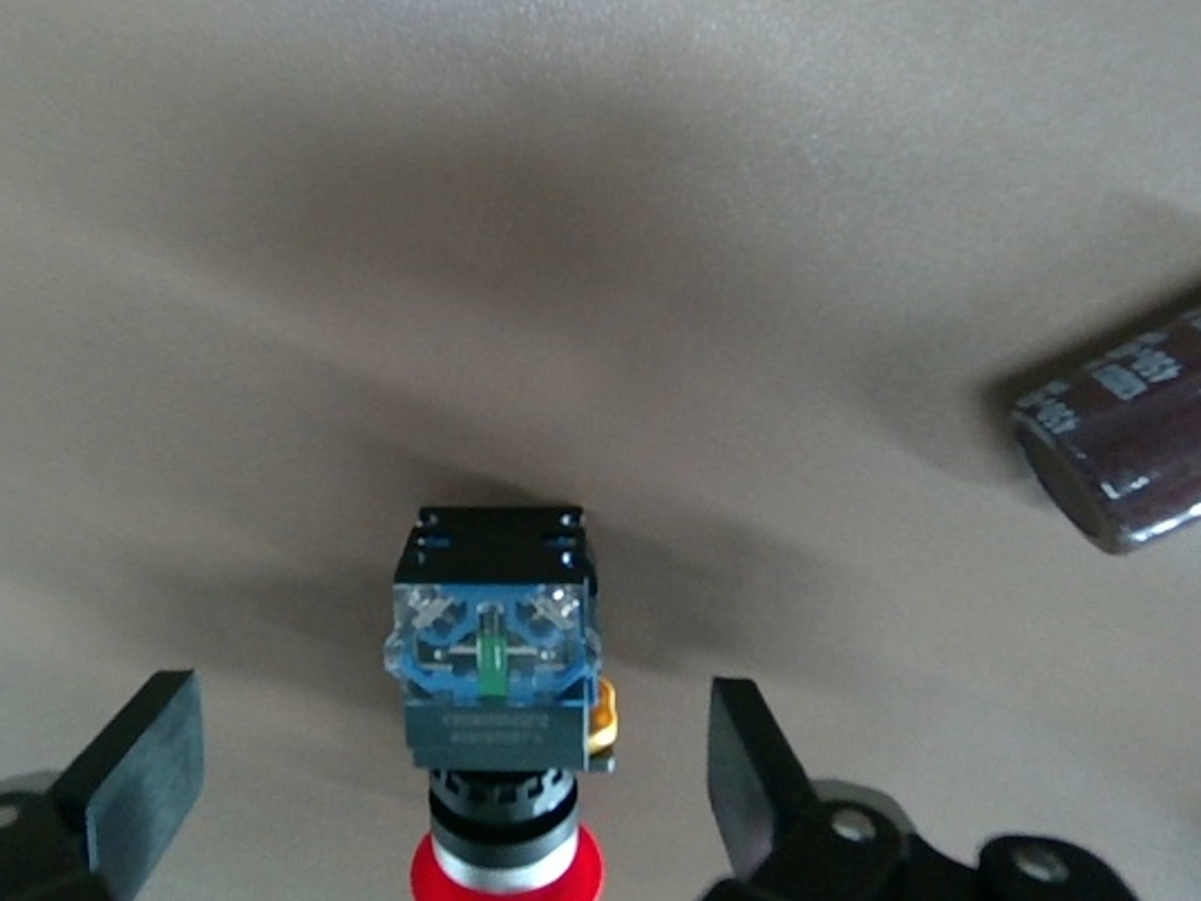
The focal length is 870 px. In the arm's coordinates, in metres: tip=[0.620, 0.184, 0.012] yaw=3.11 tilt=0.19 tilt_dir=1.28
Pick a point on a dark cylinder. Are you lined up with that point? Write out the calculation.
Dark cylinder: pixel (1123, 439)
Spot straight below the gripper: (463, 696)
Gap right in the picture ≈ 0.107 m
Gap up in the picture ≈ 0.055 m
Picture right, in the arm's axes = (cos(yaw), sin(yaw)) = (cos(3.11), sin(3.11)) = (-1.000, 0.032)
Picture up, in the arm's axes = (-sin(yaw), cos(yaw)) = (-0.032, -1.000)
Move = gap right × picture right + gap up × picture up = 0.107 × (-1.000, 0.032) + 0.055 × (-0.032, -1.000) = (-0.109, -0.052) m
Target = tip + move = (0.620, 0.184) + (-0.109, -0.052) = (0.511, 0.132) m
Length of the move = √((-0.109)² + (-0.052)²) = 0.121 m
Lined up (within 0.02 m)? 0.121 ≥ 0.02, so no
